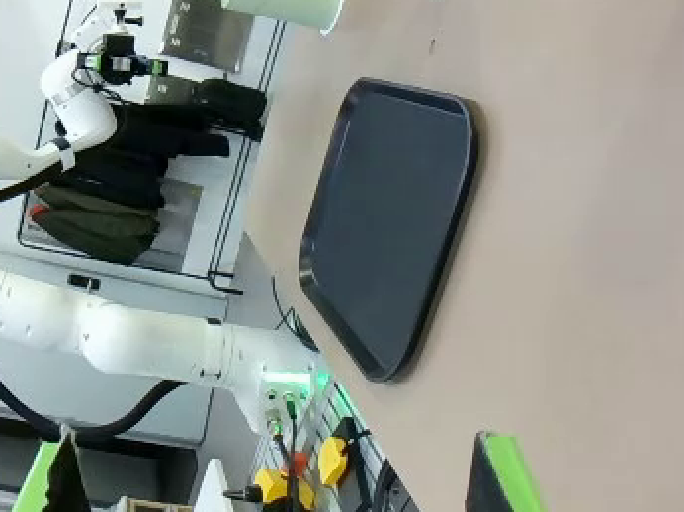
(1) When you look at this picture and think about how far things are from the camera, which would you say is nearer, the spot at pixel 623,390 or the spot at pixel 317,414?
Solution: The spot at pixel 623,390 is nearer.
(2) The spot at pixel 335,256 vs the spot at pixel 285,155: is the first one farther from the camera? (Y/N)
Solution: N.
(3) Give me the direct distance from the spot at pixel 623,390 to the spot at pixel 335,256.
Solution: approx 19 inches
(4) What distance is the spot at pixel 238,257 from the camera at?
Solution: 185 inches or so.
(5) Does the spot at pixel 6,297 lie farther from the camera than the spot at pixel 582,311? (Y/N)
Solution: Y.
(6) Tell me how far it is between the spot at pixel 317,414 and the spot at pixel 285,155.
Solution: Estimated: 16 inches.
